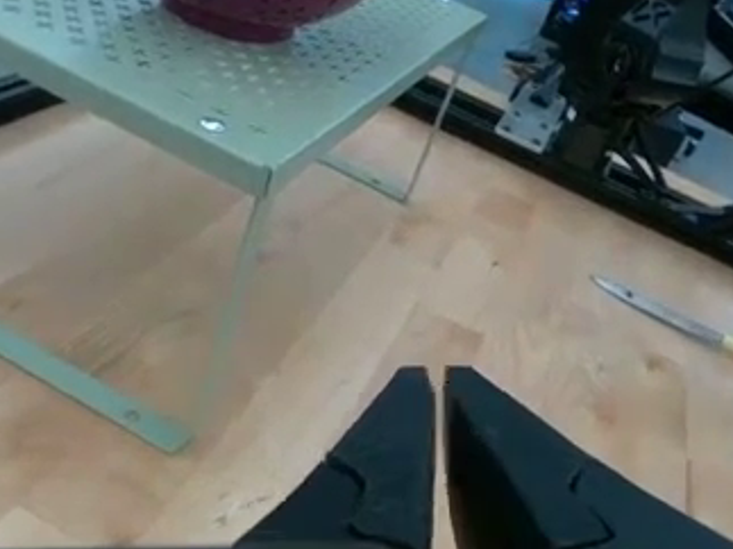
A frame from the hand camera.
Q: Which sits further from the lens, point (597,375) or point (457,400)?
1: point (597,375)
2: point (457,400)
A: 1
Q: hey which is further back, point (629,134) or point (461,305)
1: point (461,305)
2: point (629,134)
A: 2
Q: Taking 40 cm as the threshold, is point (697,248) beyond it from the camera?
1: Yes
2: No
A: 1
Q: Estimate depth: point (212,153).
1: 38.7 cm
2: 24.8 cm
A: 2
